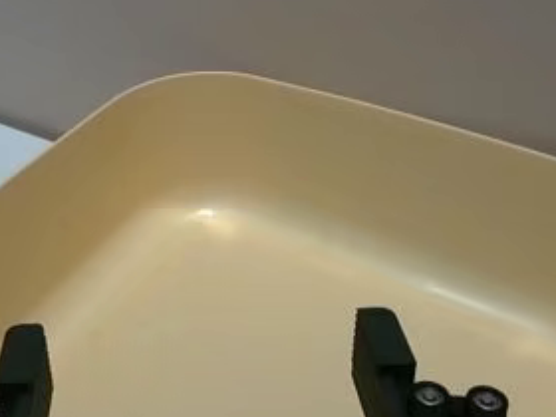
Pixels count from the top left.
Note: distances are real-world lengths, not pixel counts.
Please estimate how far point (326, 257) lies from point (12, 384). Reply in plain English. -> As the crow flies, point (326, 257) to point (12, 384) is 23.6 cm.
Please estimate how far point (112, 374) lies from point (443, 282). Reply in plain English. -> As the crow flies, point (112, 374) to point (443, 282) is 15.2 cm.
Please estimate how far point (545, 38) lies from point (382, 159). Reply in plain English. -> As the crow flies, point (545, 38) to point (382, 159) is 8.5 cm.
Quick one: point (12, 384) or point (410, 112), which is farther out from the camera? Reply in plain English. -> Depth comparison of point (410, 112) and point (12, 384): the farther is point (410, 112).
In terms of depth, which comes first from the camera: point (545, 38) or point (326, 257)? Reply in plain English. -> The nearer to the camera, of point (545, 38) and point (326, 257), is point (545, 38).
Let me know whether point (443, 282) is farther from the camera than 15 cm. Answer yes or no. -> Yes.
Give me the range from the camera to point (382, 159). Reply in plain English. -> Point (382, 159) is at a depth of 34.4 cm.
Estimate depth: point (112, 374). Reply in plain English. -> The camera is separated from point (112, 374) by 33.5 cm.
